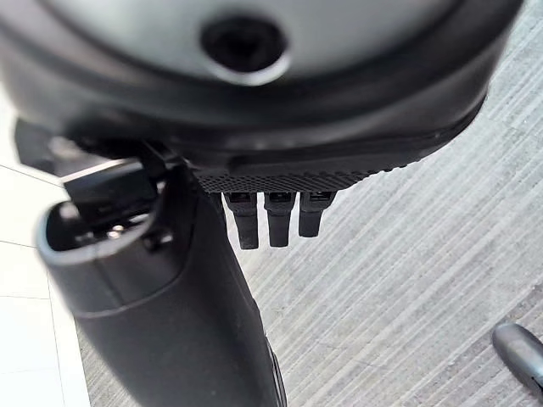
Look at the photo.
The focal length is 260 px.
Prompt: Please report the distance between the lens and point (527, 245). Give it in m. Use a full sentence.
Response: The range from the camera to point (527, 245) is 0.515 metres.

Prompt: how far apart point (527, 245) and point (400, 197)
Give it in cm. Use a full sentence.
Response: Point (527, 245) and point (400, 197) are 25.7 centimetres apart.

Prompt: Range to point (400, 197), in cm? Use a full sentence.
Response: Point (400, 197) appears at a camera distance of 61.9 centimetres.

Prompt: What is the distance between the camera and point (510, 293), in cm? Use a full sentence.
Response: Point (510, 293) lies at roughly 51.5 centimetres from the camera.

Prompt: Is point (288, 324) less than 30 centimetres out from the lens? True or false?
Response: false

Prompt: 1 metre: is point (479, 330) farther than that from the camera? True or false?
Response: false

